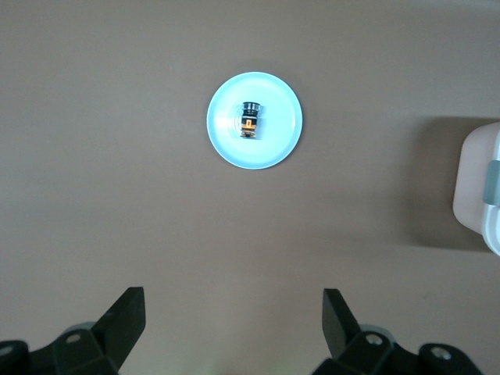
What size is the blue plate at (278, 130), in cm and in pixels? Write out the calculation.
True span ≈ 18.5 cm
Edge pixels: (254, 72), (254, 169)
Span in the image = 169 − 72 = 97 px
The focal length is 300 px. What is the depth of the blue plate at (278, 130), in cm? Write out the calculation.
Depth = focal length × true span ÷ span in the image = 300 × 18.5 ÷ 97 = 57.2 cm
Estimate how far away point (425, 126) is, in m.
0.58
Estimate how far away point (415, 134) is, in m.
0.58
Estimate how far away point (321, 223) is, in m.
0.62
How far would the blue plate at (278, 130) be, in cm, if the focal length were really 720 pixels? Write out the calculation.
Depth = focal length × true span ÷ span in the image = 720 × 18.5 ÷ 97 = 137.3 cm
